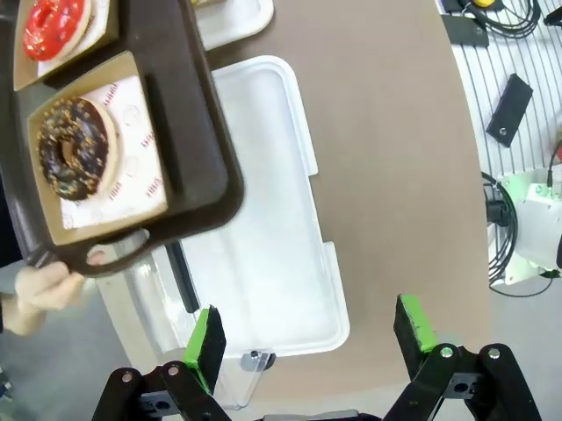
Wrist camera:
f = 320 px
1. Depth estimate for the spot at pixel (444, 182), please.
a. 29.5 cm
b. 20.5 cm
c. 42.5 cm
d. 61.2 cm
c
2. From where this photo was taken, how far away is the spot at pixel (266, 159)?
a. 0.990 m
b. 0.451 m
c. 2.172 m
b
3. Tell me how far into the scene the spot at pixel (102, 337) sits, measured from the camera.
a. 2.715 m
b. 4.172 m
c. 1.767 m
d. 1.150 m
c
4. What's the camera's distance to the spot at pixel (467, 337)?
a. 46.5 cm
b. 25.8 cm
a
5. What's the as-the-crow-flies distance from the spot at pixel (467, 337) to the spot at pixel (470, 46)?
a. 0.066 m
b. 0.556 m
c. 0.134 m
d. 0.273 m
b
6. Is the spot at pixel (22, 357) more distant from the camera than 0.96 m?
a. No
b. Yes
b
